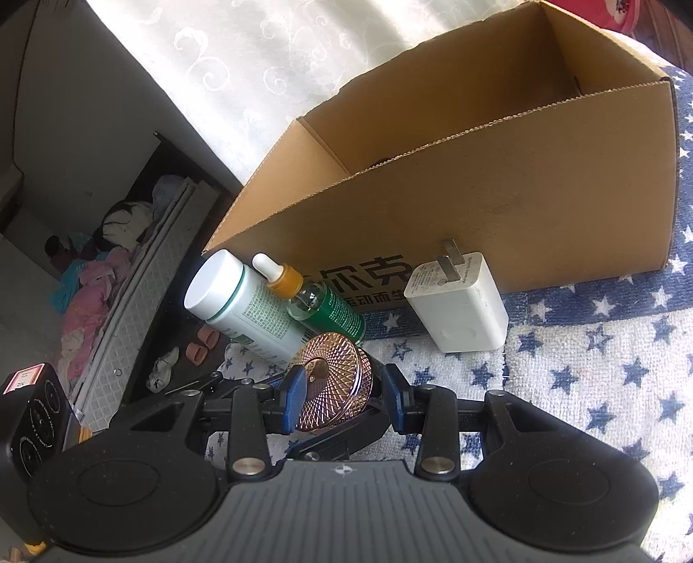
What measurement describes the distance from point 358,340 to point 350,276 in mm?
50

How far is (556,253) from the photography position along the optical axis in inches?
5.33

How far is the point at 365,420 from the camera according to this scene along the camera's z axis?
0.425ft

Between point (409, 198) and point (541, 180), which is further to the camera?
point (409, 198)

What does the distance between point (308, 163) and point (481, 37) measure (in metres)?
0.228

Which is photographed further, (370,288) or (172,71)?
(172,71)

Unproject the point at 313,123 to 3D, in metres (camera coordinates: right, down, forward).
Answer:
(-0.036, -0.199, 0.337)

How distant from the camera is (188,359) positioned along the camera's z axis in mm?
1596

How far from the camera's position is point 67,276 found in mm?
1708

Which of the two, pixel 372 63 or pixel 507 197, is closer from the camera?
pixel 507 197

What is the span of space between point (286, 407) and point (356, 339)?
0.140 metres

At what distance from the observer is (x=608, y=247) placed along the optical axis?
0.118 metres

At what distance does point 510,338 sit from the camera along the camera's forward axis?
0.157 metres

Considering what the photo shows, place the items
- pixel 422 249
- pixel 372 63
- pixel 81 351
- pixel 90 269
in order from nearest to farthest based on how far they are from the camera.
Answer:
pixel 422 249
pixel 372 63
pixel 81 351
pixel 90 269

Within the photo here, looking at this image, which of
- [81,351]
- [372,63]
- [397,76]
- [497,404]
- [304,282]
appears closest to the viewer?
[497,404]

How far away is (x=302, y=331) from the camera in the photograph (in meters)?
0.242

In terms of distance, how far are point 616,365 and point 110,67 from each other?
2.631 m

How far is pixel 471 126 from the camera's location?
0.921ft

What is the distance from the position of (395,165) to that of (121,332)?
180.7 cm

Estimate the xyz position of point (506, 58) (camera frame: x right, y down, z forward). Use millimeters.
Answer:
(145, -211, 203)

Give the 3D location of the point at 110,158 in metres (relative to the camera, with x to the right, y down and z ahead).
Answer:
(-1.921, -1.125, 1.969)

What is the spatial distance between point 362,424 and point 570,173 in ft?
0.436

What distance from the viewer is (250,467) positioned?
0.185ft
